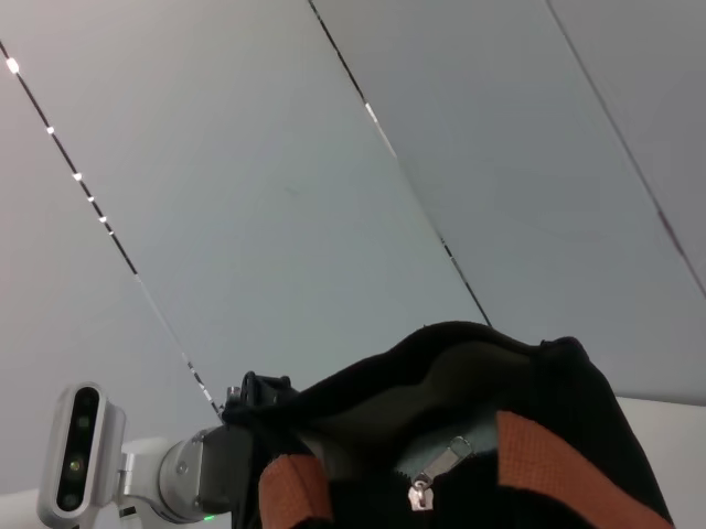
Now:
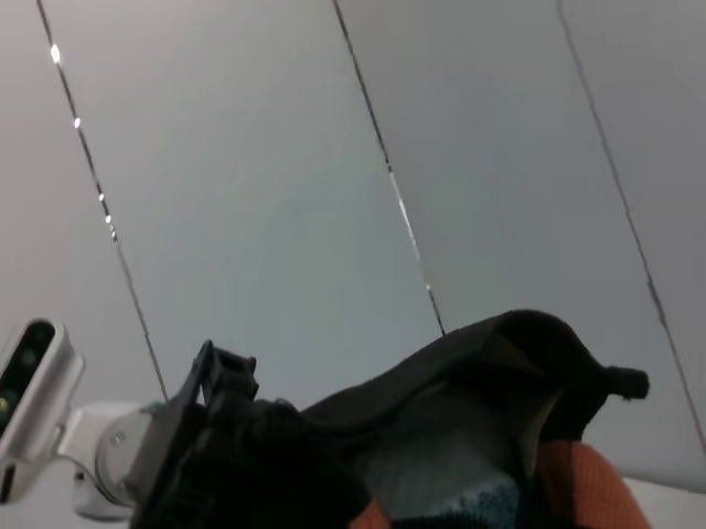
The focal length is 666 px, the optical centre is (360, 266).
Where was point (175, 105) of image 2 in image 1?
[146, 93]
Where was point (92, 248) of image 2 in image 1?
[93, 256]
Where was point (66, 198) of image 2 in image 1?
[57, 211]
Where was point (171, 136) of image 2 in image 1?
[148, 126]
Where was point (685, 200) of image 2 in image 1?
[684, 124]
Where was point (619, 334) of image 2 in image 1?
[633, 264]
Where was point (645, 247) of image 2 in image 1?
[649, 175]
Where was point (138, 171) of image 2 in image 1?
[122, 169]
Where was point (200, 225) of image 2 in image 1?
[195, 213]
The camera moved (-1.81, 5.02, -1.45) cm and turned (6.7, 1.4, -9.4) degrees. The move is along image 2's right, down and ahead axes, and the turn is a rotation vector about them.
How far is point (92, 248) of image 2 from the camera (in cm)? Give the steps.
Match in image 1: (93, 256)
Lens distortion: small
With the camera's turn undone = (93, 256) rotated by (-6.7, -1.4, 9.4) degrees = (73, 289)
Parallax in y = 289 - 248 = 41 px
Pixels from centre = 289 - 266 = 23 px
Depth = (focal length * move down - pixels from centre * move ahead) / parallax = (666 * 5.02 - 23 * (-1.45)) / 41 = (3343.32 - (-33.35)) / 41 = 3376.67 / 41 = 82.4 cm
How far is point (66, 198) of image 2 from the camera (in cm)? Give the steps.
Match in image 1: (57, 211)
Lens distortion: small
With the camera's turn undone = (57, 211) rotated by (-6.7, -1.4, 9.4) degrees = (46, 238)
Parallax in y = 238 - 198 = 40 px
Pixels from centre = 238 - 266 = -28 px
Depth = (focal length * move down - pixels from centre * move ahead) / parallax = (666 * 5.02 - (-28) * (-1.45)) / 40 = (3343.32 - 40.6) / 40 = 3302.72 / 40 = 82.6 cm
